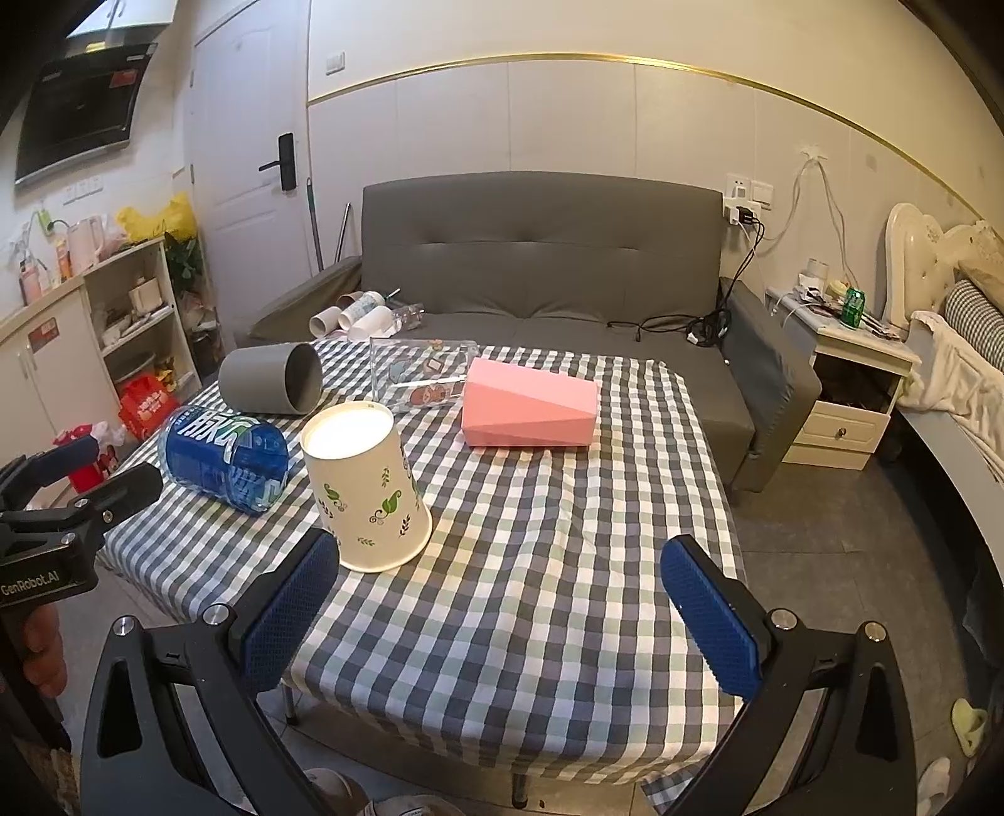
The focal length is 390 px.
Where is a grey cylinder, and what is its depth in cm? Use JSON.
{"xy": [259, 378], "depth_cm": 31.3}
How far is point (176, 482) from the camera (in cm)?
26.1
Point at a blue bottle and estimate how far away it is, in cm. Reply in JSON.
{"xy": [235, 457], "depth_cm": 21.8}
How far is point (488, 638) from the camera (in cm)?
17.2
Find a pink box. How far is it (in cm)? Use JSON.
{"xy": [514, 406], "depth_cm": 27.3}
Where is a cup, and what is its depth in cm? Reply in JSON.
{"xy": [364, 488], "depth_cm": 18.3}
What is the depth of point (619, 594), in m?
0.20
